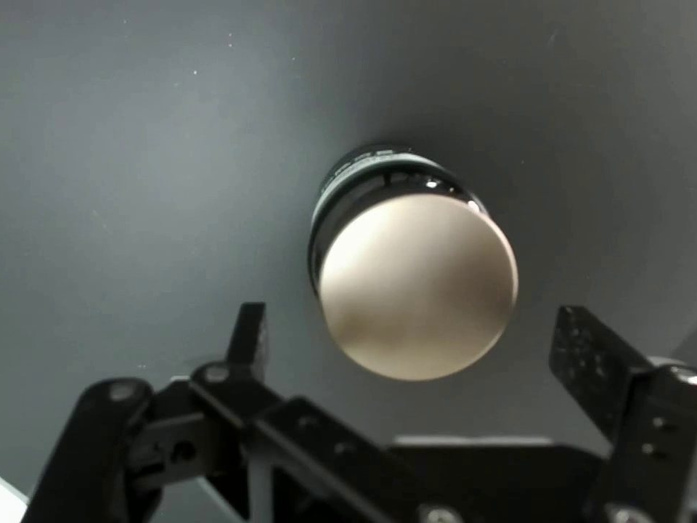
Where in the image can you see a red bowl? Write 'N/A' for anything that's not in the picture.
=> N/A
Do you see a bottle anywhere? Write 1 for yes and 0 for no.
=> 1
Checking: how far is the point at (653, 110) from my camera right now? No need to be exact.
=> Roughly 254 mm from the viewpoint.
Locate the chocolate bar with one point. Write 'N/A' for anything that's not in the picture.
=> N/A
